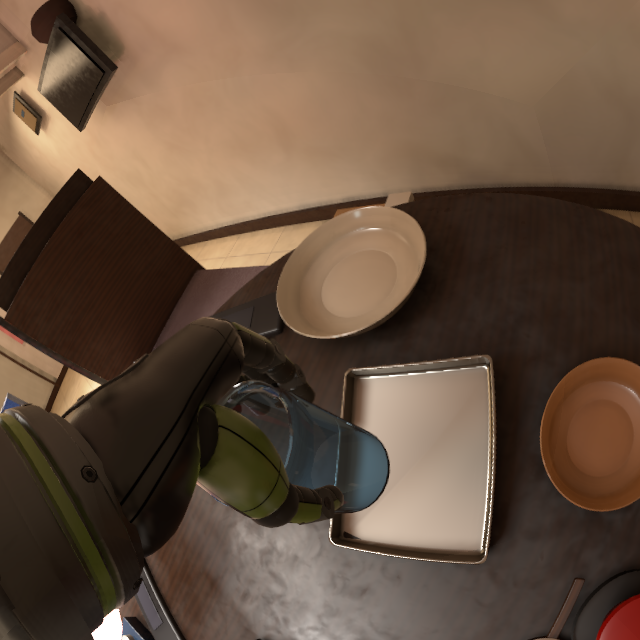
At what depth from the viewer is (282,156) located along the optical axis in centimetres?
169.4

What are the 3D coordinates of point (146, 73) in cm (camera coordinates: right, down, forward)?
(-104.5, -148.4, 128.5)

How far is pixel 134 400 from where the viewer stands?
0.071 metres

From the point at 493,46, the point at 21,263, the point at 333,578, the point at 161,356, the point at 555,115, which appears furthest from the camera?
the point at 555,115

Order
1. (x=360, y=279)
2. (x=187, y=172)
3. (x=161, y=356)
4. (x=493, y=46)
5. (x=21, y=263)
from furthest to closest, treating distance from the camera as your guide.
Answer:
(x=187, y=172) > (x=493, y=46) > (x=21, y=263) > (x=360, y=279) > (x=161, y=356)

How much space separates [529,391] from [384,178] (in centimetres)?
154.8

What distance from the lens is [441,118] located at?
1.119 meters

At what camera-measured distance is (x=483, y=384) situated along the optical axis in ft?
1.014

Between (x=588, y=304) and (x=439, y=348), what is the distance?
211 mm

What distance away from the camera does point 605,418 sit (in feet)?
0.745

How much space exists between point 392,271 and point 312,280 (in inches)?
5.90

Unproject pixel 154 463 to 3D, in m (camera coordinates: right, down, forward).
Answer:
(-0.040, 0.035, 0.064)

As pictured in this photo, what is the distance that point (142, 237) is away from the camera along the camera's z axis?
96.7 cm

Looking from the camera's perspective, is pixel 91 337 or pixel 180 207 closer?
pixel 91 337

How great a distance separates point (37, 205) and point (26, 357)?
92.96 inches

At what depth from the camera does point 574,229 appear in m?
0.347

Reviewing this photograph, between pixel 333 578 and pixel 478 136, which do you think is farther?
pixel 478 136

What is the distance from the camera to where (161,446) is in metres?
0.068

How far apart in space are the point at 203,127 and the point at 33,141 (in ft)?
9.355

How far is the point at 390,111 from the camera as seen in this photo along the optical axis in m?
1.191

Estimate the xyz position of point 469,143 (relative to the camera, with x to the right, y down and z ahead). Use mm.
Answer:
(679, -802, 1168)

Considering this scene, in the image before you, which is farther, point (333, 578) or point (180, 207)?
point (180, 207)

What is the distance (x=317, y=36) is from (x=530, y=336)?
1381mm
